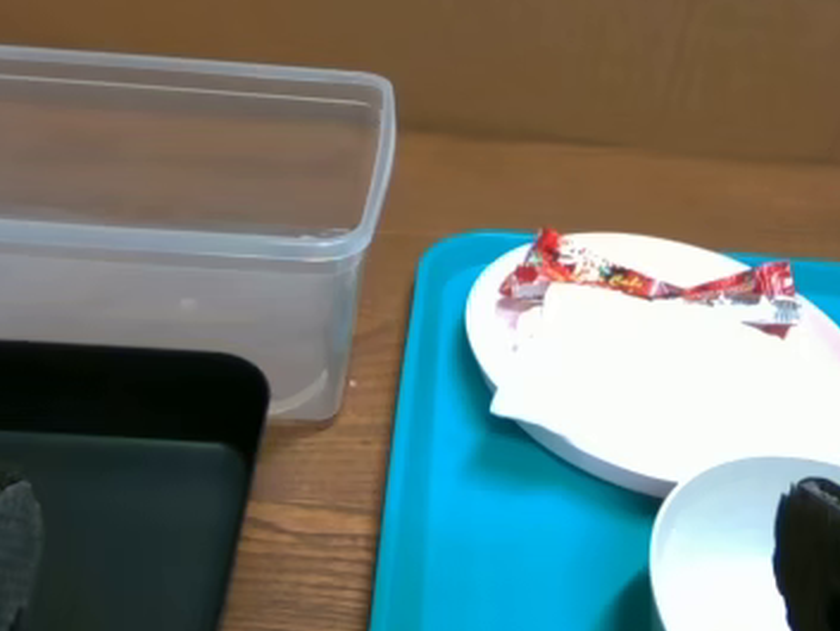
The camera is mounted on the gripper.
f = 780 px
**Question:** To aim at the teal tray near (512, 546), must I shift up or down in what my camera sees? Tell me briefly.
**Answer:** Down, as the camera sees it.

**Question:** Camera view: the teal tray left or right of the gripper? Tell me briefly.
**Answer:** Looks like right.

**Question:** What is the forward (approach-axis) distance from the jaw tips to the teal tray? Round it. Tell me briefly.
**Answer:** Roughly 14 centimeters ahead of the tips.

